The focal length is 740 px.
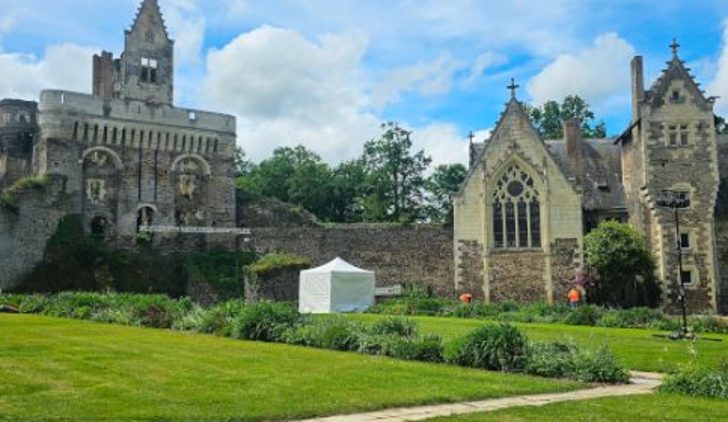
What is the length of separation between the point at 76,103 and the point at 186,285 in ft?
38.4

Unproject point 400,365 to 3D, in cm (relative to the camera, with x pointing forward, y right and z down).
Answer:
(1182, 58, 246)

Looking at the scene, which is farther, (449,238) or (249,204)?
(249,204)

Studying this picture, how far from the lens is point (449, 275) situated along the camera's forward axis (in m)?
36.4

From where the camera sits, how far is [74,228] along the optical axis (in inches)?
1517

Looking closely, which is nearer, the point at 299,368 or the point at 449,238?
the point at 299,368

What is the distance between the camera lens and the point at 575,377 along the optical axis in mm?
11067

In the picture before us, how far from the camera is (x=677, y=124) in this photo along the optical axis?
32.3 m

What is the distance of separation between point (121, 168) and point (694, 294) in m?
30.2

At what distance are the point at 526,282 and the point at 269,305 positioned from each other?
1948 cm

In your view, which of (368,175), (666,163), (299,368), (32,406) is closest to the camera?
(32,406)

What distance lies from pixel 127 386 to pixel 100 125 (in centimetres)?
3507

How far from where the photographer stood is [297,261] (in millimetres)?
36409

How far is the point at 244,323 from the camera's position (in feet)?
55.6

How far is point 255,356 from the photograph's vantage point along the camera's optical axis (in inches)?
501

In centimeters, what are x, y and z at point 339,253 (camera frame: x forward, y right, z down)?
(3772, -121, 218)

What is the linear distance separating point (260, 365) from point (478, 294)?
81.0 feet

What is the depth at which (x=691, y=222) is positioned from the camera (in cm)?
3134

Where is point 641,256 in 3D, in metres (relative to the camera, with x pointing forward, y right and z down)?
(31.05, 11.72, 1.94)

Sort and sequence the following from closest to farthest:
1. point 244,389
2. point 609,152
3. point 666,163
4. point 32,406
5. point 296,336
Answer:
1. point 32,406
2. point 244,389
3. point 296,336
4. point 666,163
5. point 609,152

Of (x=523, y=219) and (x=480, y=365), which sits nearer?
(x=480, y=365)

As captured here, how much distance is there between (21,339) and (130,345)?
2.23 m

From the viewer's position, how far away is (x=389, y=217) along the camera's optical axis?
184ft
